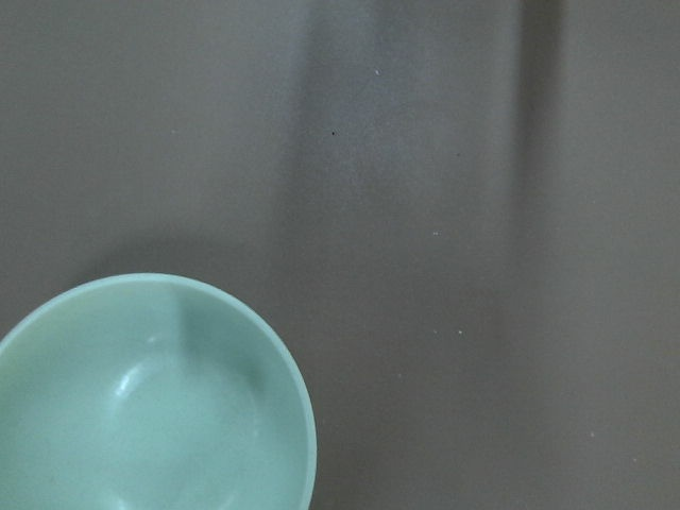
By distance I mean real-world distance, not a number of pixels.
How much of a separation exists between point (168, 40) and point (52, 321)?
0.540 feet

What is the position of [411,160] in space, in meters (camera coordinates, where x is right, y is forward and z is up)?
(0.038, 0.267, 0.050)

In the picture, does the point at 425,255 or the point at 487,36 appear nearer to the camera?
the point at 425,255

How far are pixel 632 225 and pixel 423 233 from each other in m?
0.115

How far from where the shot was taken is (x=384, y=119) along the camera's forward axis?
0.886 ft

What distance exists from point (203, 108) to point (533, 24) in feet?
0.638

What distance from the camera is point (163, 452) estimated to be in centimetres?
23.3

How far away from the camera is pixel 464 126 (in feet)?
0.890

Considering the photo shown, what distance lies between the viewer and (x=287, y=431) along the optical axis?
0.207 m

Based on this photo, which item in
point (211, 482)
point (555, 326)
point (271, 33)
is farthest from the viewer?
point (271, 33)

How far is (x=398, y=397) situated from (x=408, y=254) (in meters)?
0.073

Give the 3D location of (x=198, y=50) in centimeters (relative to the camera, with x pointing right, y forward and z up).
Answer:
(-7.9, 27.2, 11.2)

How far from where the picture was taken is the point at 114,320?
0.704ft

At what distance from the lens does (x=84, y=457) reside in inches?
8.86

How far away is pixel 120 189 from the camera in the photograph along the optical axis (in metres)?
0.257

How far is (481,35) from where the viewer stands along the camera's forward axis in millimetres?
281

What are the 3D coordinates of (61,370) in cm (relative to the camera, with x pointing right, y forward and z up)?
(-12.2, 21.4, -5.1)

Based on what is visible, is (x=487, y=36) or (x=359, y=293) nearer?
(x=359, y=293)

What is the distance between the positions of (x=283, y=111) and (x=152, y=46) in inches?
3.20

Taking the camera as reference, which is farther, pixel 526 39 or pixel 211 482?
pixel 526 39

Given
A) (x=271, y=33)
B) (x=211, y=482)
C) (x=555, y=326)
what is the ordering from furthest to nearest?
1. (x=271, y=33)
2. (x=555, y=326)
3. (x=211, y=482)

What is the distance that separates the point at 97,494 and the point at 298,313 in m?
0.122

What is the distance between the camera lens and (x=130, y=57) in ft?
0.883
